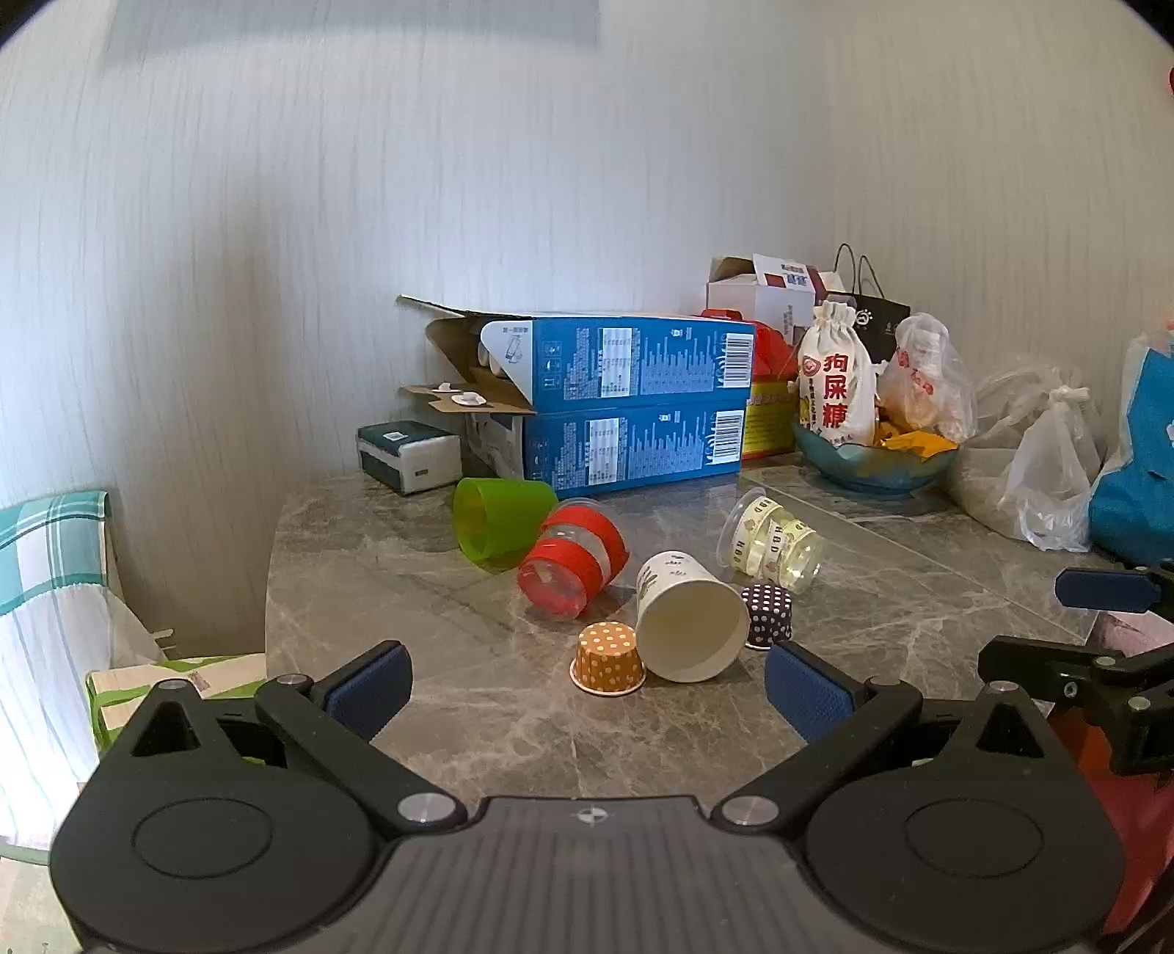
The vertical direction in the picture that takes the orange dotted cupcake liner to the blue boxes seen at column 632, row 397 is up.
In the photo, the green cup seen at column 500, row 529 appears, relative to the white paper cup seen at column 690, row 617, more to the left.
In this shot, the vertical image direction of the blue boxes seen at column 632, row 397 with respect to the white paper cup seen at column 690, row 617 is up.
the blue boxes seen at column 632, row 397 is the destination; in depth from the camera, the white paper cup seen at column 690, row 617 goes farther
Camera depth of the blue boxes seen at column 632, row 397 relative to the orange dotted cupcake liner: farther.
